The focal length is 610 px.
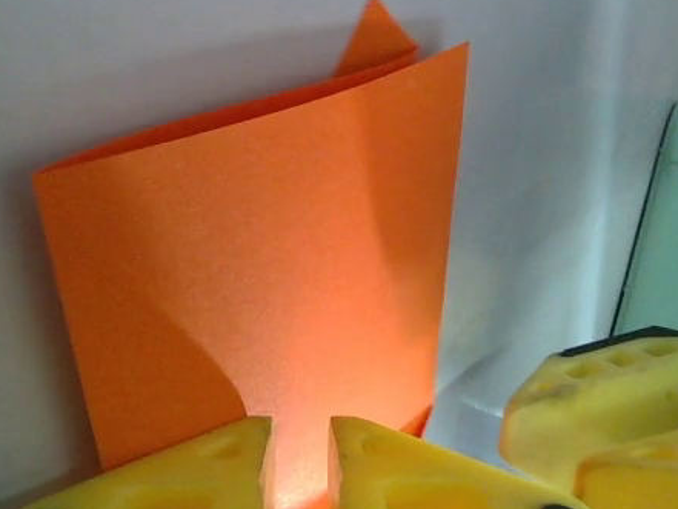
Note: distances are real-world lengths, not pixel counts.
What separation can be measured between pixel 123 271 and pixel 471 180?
0.110 metres

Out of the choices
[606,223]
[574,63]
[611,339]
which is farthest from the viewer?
[606,223]

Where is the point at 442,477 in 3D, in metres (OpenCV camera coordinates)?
(0.012, 0.026, 0.074)

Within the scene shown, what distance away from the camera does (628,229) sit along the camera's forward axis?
372 mm

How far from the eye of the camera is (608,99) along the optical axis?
260mm

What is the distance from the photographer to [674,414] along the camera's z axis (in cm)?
16.6

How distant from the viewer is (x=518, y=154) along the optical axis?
18.6 centimetres

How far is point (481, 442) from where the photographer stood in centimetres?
22.8

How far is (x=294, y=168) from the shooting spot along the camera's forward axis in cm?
9.4

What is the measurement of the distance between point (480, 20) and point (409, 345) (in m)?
0.079

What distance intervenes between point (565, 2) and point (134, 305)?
0.170 metres

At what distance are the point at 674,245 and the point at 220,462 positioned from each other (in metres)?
0.382

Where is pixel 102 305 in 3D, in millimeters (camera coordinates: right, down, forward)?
(-29, 6, 71)

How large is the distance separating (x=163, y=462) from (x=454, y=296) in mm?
110

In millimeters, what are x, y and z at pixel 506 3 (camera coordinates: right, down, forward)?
(42, -63, 152)

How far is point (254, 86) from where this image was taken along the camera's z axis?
0.087 m

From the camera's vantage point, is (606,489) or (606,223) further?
(606,223)

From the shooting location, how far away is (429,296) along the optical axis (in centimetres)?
15.0

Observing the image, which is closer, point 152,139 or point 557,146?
point 152,139

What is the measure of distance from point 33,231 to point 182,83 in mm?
27

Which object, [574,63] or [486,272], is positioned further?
[574,63]

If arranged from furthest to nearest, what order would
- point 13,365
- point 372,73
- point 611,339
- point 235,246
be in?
point 611,339 > point 372,73 > point 235,246 > point 13,365

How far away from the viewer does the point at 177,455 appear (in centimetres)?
7.8
